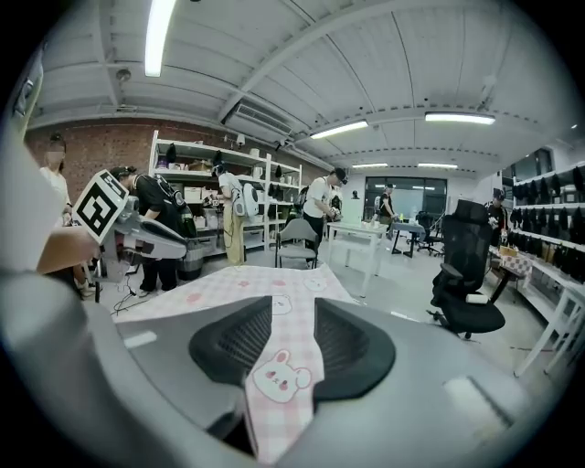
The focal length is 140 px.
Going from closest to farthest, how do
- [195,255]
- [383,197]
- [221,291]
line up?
[221,291] → [195,255] → [383,197]

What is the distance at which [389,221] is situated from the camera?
2914 mm

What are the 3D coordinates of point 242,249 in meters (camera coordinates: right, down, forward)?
(-0.802, 0.307, 1.984)

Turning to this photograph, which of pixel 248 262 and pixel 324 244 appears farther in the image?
pixel 324 244

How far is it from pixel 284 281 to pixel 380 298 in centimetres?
151.0

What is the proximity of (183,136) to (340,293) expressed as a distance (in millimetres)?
3179

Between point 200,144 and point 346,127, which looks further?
point 346,127

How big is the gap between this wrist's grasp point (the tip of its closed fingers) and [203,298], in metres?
0.351

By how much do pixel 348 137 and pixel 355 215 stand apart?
8.821ft

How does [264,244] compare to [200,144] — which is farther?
[264,244]

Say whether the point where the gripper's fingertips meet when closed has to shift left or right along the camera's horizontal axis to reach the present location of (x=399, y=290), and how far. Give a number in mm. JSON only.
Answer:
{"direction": "right", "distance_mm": 1369}

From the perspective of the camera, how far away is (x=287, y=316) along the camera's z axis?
0.291 meters

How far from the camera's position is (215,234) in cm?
207.7

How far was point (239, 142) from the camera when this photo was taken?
2.111 m

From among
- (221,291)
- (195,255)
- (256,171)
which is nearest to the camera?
(221,291)

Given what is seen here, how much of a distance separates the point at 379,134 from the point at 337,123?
117.1 cm

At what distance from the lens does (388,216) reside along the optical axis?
2945 mm

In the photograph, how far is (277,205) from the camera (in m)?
2.950

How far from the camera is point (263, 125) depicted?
7.628ft

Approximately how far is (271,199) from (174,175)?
179.5 centimetres

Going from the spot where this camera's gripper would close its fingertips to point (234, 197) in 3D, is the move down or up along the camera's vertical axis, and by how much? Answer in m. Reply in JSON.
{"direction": "up", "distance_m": 0.449}

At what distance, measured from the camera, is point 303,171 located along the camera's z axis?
4.116 metres

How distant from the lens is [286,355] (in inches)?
7.66

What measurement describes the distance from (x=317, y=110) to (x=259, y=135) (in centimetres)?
139.1

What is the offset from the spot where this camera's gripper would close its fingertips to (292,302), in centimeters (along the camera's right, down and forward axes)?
(-0.1, 14.1, 23.6)

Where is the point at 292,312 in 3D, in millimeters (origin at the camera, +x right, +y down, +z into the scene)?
(-9, 201, 306)

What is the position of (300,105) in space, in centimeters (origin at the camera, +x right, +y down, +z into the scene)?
(8.0, -230.0, 203.9)
